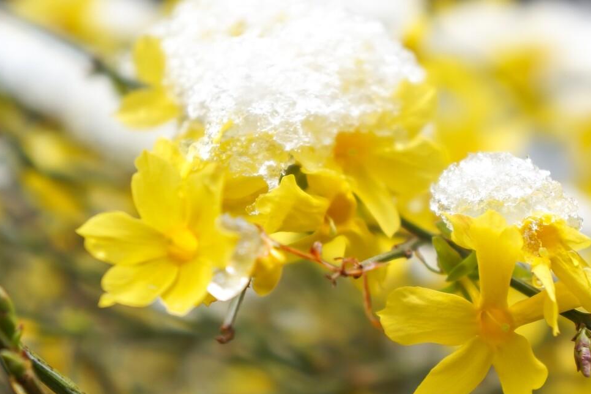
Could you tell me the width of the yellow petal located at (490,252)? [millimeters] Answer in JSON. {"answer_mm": 6}
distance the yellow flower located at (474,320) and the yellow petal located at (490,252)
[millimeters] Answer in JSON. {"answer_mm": 11}
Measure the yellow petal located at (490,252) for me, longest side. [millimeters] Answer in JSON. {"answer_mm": 12}
